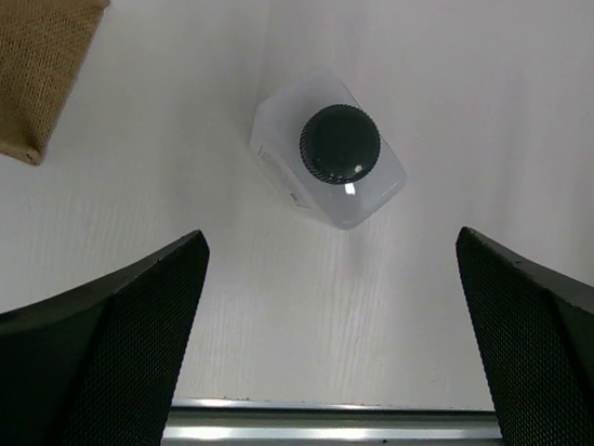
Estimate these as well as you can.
Quick check: fingertips to the translucent white bottle located at (318, 147), along the approach axis, how far? [centimeters] Roughly is fine. Format: JSON
=> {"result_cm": 5}
